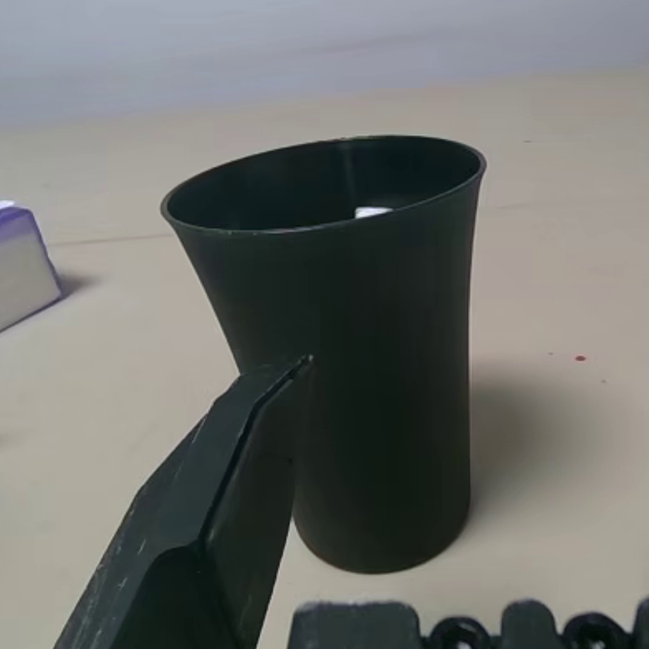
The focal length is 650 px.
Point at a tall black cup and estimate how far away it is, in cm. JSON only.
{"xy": [302, 277], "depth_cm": 14.5}
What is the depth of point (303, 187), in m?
0.207
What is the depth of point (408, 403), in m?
0.176
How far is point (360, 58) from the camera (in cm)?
109.8
